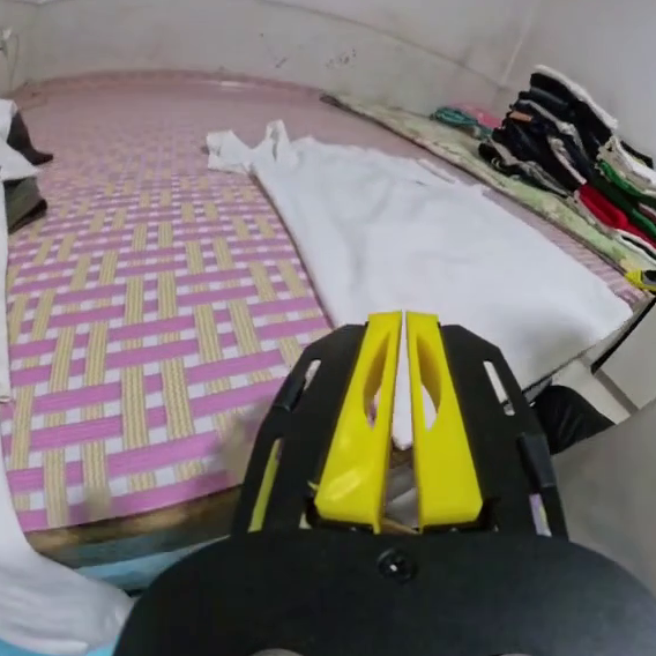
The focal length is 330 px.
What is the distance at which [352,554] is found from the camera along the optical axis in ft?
0.17

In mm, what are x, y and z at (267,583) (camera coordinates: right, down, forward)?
(-14, 44, 48)

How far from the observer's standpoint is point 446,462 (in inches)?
2.68

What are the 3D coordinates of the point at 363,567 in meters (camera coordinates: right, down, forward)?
(0.004, 0.042, 0.048)

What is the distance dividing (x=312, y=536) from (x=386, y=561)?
0.047 ft

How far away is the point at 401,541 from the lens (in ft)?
0.17

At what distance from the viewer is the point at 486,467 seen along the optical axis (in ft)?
0.21

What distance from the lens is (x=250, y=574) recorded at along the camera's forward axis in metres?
0.05

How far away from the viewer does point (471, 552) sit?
0.149 feet

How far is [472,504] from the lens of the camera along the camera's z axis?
0.06 m

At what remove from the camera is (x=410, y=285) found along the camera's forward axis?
35.6 cm

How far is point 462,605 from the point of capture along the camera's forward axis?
0.04m

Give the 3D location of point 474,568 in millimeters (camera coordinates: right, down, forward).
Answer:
(22, 42, 43)
